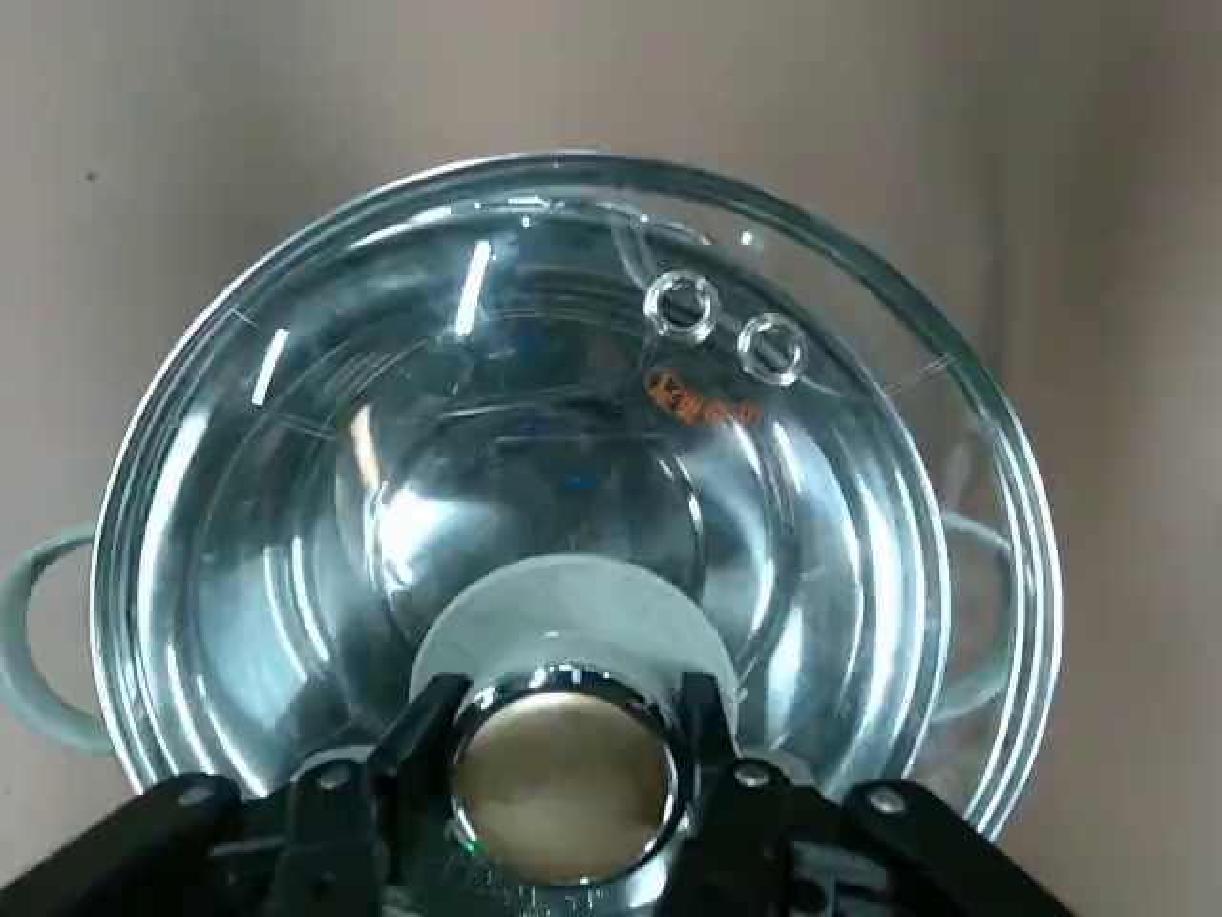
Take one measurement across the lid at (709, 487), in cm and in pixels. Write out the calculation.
Physical span ≈ 23.4 cm
Opposite edges: (121, 457), (1044, 505)
Span in the image = √((1044 − 121)² + (505 − 457)²) = 924 px
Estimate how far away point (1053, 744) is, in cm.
38.5
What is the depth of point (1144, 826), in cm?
39.8
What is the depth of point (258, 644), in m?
0.225
